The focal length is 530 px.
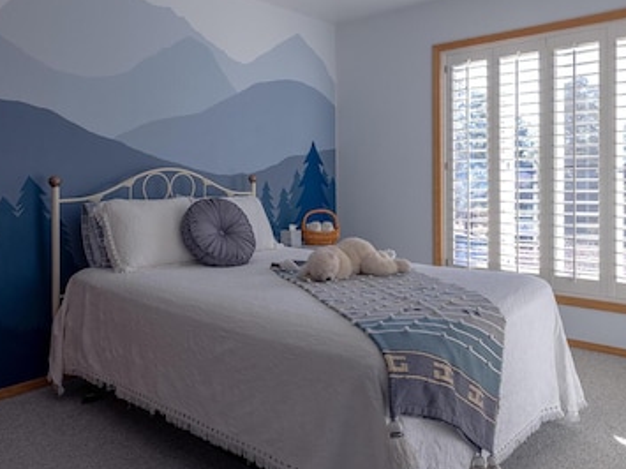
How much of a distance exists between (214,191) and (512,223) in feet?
7.10

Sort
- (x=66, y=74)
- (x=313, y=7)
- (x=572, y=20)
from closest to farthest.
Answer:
(x=66, y=74), (x=572, y=20), (x=313, y=7)

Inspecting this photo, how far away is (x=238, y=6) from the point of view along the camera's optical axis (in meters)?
3.87

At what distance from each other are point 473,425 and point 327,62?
146 inches

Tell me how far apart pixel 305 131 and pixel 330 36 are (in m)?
0.97

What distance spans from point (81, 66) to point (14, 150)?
646 mm

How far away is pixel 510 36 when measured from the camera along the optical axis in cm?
377

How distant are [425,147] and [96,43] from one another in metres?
2.59

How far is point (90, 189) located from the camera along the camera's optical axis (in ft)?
10.3

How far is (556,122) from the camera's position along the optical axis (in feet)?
12.0

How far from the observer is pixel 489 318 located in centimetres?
200

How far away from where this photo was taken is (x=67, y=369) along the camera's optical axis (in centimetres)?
282

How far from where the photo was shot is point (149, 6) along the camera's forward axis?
3307 millimetres

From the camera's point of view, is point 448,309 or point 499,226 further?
point 499,226

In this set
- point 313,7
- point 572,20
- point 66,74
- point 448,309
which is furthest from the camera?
point 313,7

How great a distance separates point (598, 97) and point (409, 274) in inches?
76.9

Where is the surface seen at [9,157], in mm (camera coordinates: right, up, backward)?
(-1658, 420, -2775)

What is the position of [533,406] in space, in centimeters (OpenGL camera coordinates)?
(89, -69, -229)

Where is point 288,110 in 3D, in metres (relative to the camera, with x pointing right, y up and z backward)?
(-0.21, 1.05, -4.34)

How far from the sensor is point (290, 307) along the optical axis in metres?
2.03

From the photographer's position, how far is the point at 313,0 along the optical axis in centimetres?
404

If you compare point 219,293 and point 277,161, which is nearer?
point 219,293
